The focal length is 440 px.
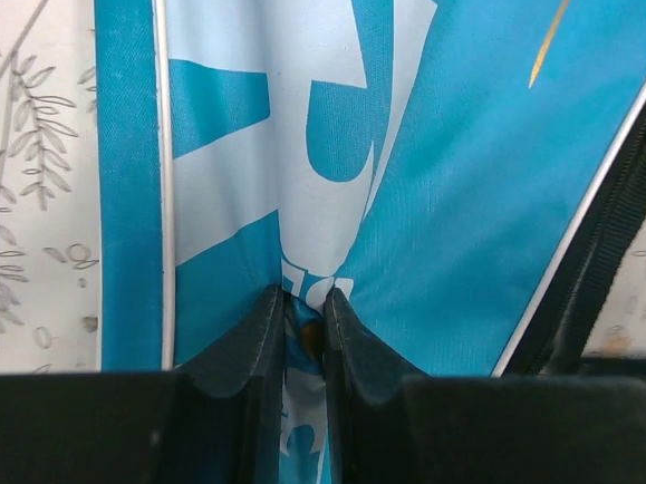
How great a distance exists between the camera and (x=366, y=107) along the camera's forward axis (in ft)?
0.47

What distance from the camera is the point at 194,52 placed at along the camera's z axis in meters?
0.13

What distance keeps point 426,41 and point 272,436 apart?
130mm

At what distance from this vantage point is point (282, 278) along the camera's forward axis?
0.482 feet

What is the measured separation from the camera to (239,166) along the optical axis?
0.464 ft

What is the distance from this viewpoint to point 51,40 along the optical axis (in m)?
0.12

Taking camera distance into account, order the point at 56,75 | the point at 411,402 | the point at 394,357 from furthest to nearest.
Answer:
the point at 56,75 → the point at 394,357 → the point at 411,402

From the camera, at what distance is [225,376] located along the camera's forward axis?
7.5cm

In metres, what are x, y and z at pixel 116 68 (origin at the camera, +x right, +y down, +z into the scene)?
(-0.061, -0.051, 0.127)

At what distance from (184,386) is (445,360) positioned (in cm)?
14.6

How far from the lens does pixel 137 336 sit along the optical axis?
14.3cm

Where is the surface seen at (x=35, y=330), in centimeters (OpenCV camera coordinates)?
(-9.2, 2.8, 13.5)

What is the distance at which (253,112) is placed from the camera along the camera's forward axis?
13.9 centimetres

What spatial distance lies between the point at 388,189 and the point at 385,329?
0.168ft

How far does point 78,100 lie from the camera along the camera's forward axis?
126 mm

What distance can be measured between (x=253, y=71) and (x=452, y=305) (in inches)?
4.28

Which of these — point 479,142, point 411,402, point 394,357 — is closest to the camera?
point 411,402

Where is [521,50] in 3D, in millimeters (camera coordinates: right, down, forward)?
(71, -69, 158)

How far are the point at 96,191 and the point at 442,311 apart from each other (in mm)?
127

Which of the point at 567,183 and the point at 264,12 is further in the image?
the point at 567,183

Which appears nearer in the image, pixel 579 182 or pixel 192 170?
pixel 192 170
